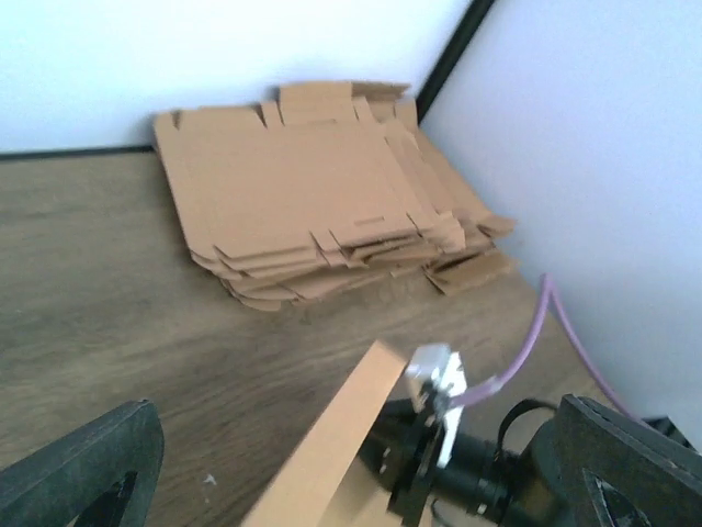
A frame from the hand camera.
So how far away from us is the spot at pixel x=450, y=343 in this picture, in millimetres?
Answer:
617 millimetres
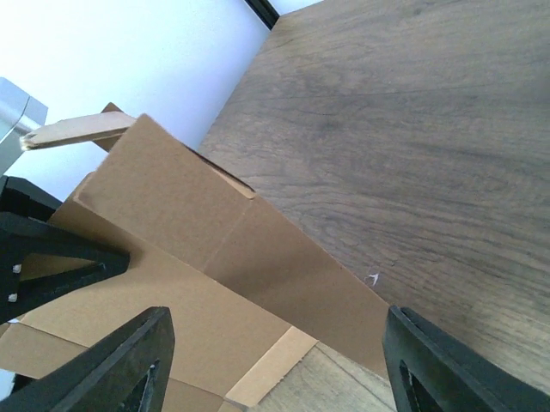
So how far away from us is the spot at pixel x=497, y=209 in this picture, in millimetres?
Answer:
266 millimetres
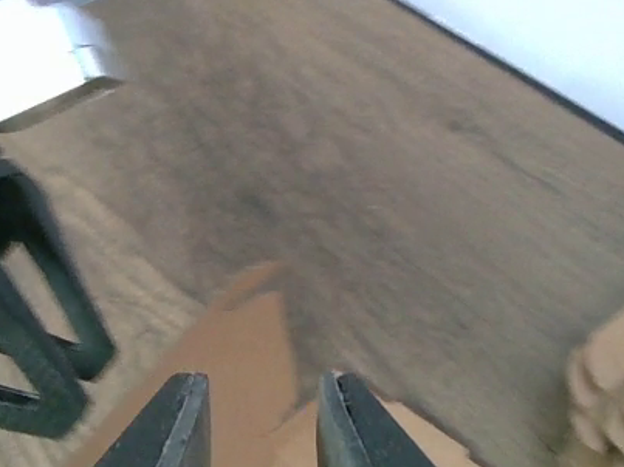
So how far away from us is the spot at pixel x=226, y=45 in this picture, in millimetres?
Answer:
590 millimetres
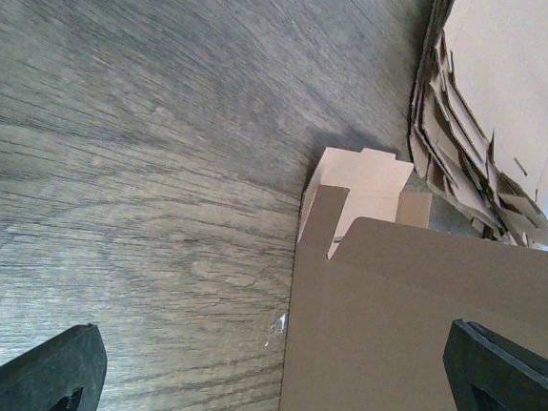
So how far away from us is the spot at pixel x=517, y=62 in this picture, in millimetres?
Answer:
399 millimetres
